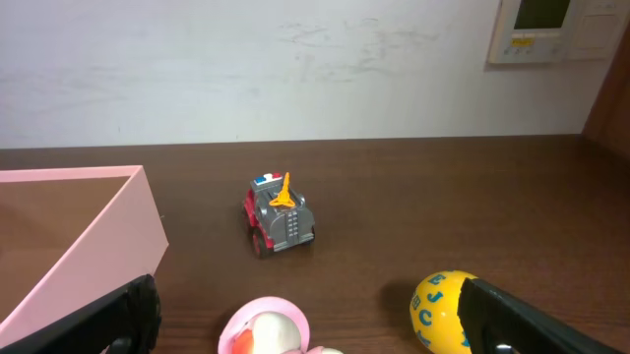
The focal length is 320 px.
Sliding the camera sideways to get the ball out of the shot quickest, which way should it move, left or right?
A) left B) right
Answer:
A) left
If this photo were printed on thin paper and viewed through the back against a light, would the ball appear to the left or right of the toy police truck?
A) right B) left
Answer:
B) left
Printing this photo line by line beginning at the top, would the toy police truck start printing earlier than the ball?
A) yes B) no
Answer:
A) yes
